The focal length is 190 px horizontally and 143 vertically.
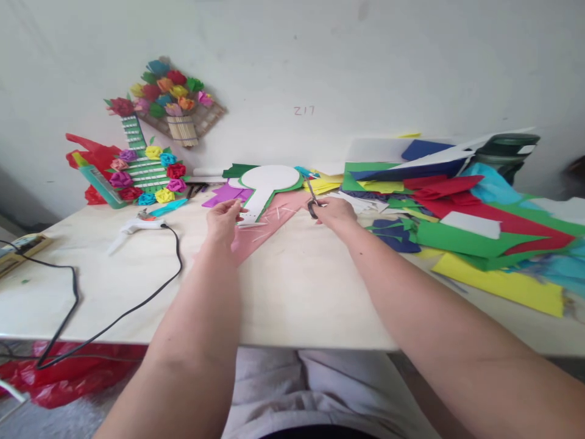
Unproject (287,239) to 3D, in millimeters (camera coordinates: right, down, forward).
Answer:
(-14, 54, 397)

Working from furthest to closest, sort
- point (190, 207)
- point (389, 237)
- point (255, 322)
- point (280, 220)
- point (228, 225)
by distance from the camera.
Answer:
point (190, 207) > point (280, 220) > point (389, 237) > point (228, 225) > point (255, 322)

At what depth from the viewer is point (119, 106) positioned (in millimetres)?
460

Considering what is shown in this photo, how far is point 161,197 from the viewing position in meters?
0.53

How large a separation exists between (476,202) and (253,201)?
0.47m

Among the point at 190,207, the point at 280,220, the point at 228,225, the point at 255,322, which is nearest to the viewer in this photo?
the point at 255,322

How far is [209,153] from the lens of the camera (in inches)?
26.25

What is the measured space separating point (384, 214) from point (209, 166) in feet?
2.05

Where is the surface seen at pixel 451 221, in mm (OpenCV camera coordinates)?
(296, 5, 431)

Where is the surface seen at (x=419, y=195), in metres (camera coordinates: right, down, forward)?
(0.261, -0.068, 0.463)

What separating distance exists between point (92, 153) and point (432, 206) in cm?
90.1

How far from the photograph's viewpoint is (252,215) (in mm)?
457

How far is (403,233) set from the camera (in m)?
0.41

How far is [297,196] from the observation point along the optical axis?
55.6 centimetres

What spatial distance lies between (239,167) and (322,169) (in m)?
0.31

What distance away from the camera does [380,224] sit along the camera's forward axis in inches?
17.67

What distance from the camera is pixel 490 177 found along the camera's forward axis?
49.3 centimetres

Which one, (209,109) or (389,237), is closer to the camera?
(389,237)

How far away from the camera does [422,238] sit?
0.40 m

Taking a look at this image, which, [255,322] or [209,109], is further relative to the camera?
[209,109]

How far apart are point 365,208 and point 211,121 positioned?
1.971 feet

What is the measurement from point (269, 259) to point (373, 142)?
0.66 meters

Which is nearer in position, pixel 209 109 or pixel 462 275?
pixel 462 275
